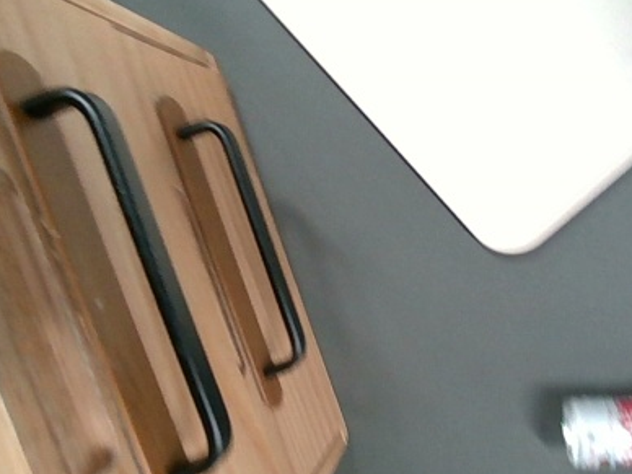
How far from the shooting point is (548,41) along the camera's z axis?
470mm

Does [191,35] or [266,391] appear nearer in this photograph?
[266,391]

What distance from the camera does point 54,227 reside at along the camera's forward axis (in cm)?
26.2

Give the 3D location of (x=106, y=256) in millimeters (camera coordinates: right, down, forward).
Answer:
(-92, 9, 289)

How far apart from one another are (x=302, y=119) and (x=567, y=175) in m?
0.218

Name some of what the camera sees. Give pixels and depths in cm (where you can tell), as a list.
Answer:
- cream tray (509, 21): 47.6 cm
- thin black wire handle (158, 266)

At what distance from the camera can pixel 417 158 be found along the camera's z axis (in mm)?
504

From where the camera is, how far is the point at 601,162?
46.8 centimetres

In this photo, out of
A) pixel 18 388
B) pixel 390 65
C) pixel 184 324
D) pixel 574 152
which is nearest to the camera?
pixel 18 388

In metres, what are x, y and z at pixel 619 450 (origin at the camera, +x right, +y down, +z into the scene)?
(0.227, 0.160, 0.438)

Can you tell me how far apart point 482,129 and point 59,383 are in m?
0.365

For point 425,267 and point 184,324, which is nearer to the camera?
point 184,324

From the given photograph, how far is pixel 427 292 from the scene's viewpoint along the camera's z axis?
0.515m

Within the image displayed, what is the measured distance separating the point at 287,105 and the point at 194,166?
5.55 inches

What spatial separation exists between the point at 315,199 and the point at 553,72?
0.213 m

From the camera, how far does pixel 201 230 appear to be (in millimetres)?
398

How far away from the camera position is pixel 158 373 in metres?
0.295

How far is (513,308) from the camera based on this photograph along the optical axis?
498mm
